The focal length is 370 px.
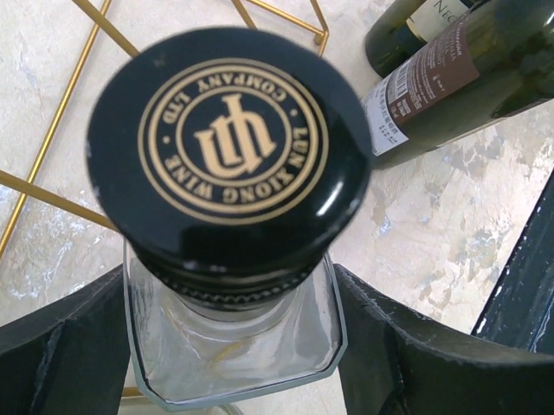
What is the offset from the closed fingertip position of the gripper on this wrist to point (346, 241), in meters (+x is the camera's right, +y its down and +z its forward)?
(0.083, 0.007, 0.212)

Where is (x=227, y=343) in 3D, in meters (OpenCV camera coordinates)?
(-0.015, 0.040, 0.107)

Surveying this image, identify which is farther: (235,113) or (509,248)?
(509,248)

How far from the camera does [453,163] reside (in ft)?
1.368

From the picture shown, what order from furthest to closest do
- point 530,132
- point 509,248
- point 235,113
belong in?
point 530,132
point 509,248
point 235,113

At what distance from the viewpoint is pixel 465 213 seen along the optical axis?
41.0 cm

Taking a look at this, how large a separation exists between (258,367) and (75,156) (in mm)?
258

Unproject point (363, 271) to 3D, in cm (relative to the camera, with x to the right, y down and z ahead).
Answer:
(8.2, 6.1, 36.0)

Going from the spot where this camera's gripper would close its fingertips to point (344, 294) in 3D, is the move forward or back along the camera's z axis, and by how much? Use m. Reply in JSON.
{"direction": "back", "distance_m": 0.024}

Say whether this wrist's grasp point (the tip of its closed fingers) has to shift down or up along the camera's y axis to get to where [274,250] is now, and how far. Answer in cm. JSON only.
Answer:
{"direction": "up", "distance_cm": 1.9}

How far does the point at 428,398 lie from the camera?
67 mm

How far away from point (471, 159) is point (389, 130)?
0.175 metres

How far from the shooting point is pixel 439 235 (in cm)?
39.5

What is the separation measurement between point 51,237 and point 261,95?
27.9 cm

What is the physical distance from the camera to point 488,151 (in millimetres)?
437

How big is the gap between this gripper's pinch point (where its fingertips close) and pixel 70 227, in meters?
0.200

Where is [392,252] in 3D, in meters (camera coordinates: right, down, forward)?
(0.113, 0.045, 0.374)

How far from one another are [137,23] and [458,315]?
419mm

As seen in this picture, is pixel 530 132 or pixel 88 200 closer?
pixel 88 200

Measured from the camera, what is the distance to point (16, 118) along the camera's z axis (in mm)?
283

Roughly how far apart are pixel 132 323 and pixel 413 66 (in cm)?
25.3

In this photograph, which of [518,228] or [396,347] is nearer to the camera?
[396,347]

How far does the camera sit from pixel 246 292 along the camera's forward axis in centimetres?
6.5

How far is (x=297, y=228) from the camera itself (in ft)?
0.188

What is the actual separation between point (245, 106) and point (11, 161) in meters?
0.296

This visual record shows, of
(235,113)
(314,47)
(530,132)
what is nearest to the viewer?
(235,113)

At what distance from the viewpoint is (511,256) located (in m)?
0.420
